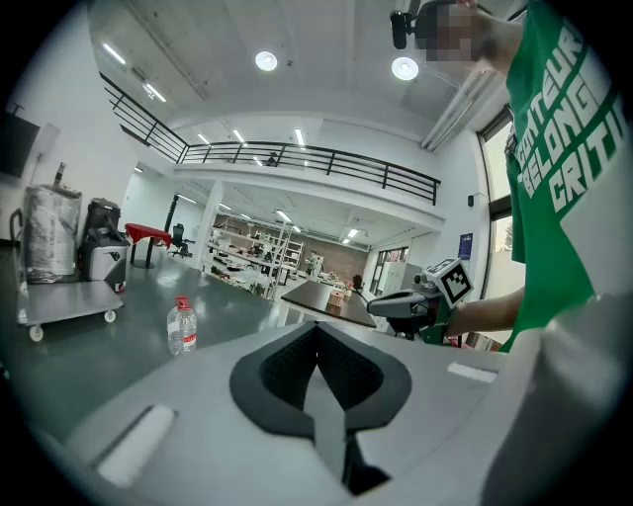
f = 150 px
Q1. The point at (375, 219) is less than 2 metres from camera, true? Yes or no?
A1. No

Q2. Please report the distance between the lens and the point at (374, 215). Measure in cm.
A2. The depth is 379.9 centimetres.

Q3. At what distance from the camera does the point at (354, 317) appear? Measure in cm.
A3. Somewhere near 116.3 centimetres.

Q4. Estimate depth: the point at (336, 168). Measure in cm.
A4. It's about 315.9 centimetres away.

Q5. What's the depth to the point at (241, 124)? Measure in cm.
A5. 494.9 centimetres.

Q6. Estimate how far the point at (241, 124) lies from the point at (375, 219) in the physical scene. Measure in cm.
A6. Somewhere around 687.5 centimetres.

